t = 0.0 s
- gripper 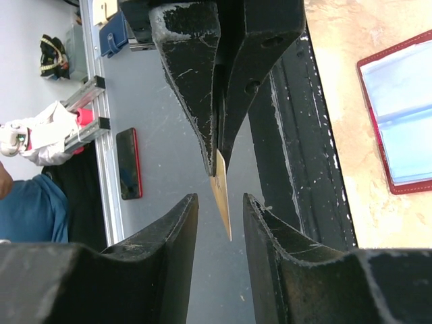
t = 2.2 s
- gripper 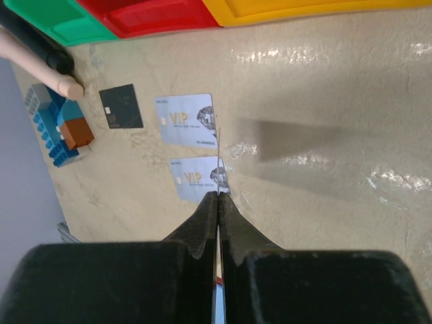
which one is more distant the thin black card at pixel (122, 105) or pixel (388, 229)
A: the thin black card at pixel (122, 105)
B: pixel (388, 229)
A

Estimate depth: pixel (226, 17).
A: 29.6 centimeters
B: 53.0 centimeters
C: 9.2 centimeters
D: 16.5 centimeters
D

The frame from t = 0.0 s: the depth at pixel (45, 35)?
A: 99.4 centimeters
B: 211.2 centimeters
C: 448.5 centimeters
B

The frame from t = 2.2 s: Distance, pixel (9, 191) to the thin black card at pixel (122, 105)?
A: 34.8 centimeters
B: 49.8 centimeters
B

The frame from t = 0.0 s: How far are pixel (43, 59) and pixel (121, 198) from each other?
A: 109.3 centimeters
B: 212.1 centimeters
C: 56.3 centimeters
B

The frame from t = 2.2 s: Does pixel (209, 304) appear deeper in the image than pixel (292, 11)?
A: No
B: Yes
A

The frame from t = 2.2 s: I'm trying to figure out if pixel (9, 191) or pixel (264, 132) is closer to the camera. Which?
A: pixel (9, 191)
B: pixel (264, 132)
B

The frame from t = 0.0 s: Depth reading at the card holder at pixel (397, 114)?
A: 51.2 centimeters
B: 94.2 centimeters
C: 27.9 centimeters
C

